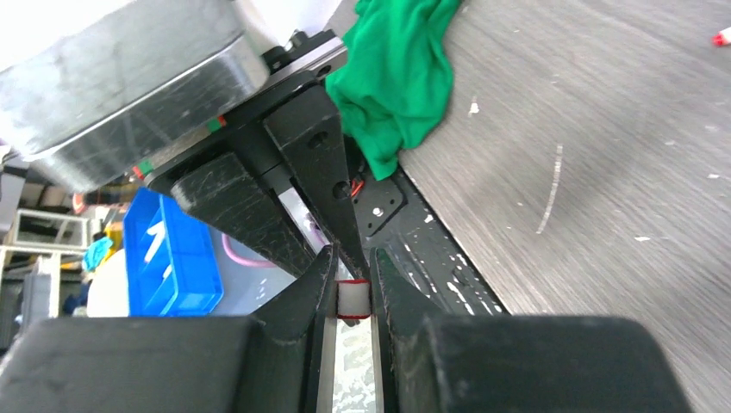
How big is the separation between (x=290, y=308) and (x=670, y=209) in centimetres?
29.4

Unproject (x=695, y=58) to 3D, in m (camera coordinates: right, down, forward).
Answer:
(0.239, -0.110, 0.264)

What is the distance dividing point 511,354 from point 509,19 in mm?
416

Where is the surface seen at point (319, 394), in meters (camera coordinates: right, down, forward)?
(-0.008, 0.036, 0.073)

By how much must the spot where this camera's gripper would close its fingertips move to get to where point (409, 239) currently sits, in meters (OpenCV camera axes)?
(0.055, 0.013, 0.257)

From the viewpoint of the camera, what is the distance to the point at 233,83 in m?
0.06

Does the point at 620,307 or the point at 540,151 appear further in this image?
the point at 540,151

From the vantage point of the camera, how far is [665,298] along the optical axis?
0.832 feet

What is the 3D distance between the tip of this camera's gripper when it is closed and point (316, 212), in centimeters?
2.3

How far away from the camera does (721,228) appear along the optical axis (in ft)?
0.79

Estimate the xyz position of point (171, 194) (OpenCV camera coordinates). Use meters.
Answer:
(-0.058, -0.005, 0.113)

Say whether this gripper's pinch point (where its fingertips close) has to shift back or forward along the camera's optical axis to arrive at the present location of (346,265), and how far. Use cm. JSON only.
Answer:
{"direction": "forward", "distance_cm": 2.3}

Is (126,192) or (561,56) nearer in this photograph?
(561,56)

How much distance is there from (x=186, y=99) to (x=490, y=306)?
0.33 metres

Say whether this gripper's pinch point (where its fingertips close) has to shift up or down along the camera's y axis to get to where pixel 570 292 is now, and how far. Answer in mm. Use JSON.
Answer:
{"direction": "down", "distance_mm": 46}

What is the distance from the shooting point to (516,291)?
1.053ft

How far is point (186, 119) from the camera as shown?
6.3 centimetres

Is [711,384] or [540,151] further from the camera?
[540,151]

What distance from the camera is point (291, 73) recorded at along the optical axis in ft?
0.38

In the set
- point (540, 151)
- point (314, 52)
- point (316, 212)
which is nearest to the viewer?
point (314, 52)

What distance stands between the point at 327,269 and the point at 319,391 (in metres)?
0.04

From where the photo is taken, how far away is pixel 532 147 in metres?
0.33

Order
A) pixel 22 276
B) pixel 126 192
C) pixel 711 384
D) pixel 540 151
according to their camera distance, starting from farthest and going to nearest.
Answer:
pixel 22 276, pixel 126 192, pixel 540 151, pixel 711 384

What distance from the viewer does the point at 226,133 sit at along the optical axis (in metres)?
0.11

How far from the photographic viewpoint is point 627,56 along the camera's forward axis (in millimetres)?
293

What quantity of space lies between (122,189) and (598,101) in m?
0.86

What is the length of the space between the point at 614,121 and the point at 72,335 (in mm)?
354
